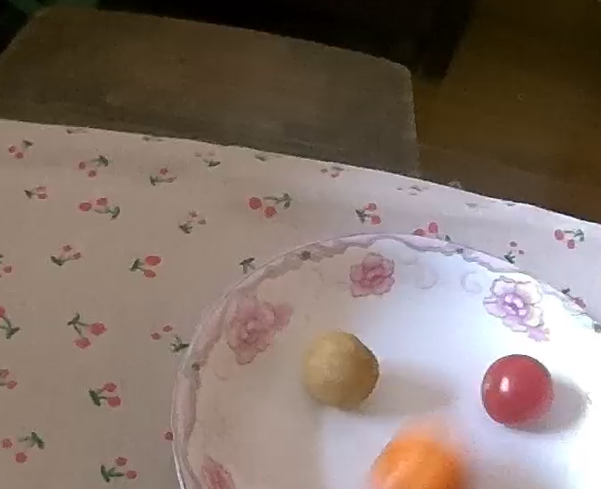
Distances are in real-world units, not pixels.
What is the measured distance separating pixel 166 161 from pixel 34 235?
79mm

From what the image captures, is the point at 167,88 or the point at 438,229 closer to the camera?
the point at 438,229

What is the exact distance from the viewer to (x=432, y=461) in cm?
20.7

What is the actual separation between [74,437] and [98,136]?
17.6 centimetres

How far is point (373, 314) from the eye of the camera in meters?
0.27

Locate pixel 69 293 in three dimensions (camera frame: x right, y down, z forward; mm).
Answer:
(-96, 18, 264)

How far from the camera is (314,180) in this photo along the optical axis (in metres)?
0.34

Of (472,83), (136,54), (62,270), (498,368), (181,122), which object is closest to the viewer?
(498,368)

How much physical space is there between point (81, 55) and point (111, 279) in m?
0.21

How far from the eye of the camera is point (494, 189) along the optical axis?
2.843 ft

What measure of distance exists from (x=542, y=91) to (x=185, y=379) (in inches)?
42.04

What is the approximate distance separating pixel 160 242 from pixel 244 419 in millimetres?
109

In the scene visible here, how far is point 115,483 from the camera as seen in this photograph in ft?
0.68

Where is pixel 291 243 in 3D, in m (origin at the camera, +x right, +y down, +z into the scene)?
(-0.004, 0.000, 0.310)

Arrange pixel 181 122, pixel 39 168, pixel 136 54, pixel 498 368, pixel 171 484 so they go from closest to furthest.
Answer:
pixel 171 484
pixel 498 368
pixel 39 168
pixel 181 122
pixel 136 54

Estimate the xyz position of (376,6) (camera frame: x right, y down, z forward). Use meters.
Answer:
(0.107, -0.358, 0.944)

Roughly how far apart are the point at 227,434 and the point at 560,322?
0.15 metres

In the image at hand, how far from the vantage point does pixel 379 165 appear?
383 mm

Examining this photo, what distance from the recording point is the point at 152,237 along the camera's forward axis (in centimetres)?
29.7

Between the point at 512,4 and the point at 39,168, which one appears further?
the point at 512,4

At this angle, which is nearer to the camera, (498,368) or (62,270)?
(498,368)

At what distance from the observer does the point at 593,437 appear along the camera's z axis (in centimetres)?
24.3

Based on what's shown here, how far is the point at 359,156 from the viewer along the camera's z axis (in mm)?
386
